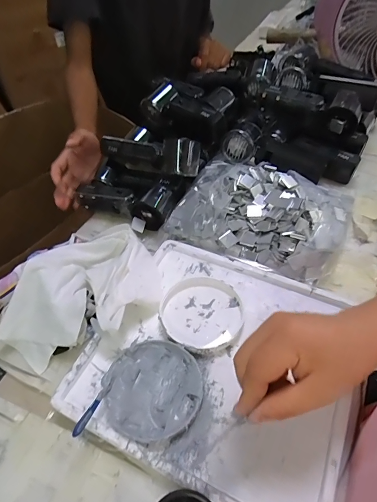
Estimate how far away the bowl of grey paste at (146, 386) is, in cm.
34.6
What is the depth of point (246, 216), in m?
0.470
